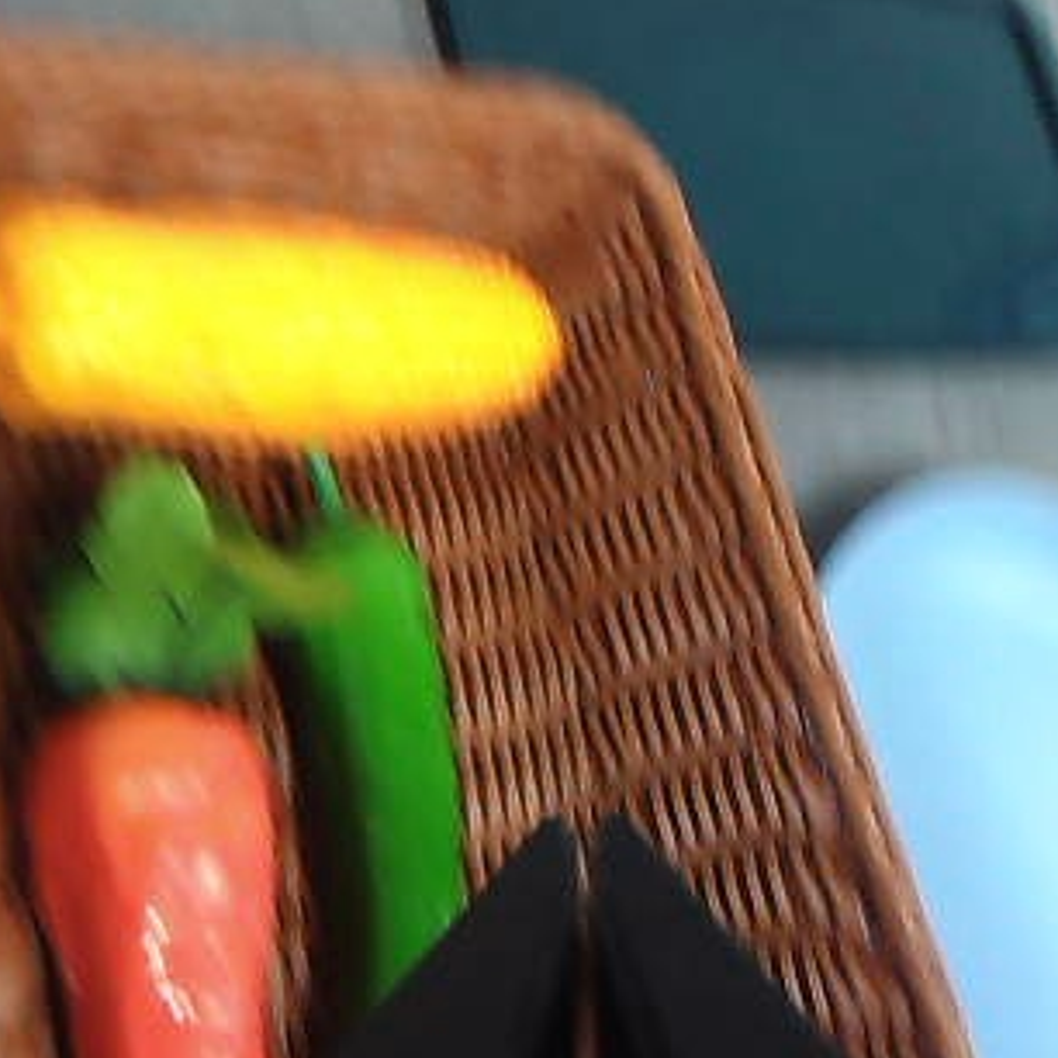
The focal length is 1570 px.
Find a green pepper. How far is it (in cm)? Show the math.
Position in the image: (371, 669)
Endpoints: (312, 740), (449, 726)
Size in pixels = √((449 − 312)² + (740 − 726)²) = 138 px
Real size ≈ 2.7 cm
Distance from the camera = focal length × real size ÷ size in pixels = 1570 × 2.7 ÷ 138 = 30.7 cm
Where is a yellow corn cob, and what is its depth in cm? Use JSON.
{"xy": [240, 323], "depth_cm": 30.2}
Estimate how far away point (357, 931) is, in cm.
29.9
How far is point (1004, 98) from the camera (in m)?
0.581
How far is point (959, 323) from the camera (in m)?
0.514
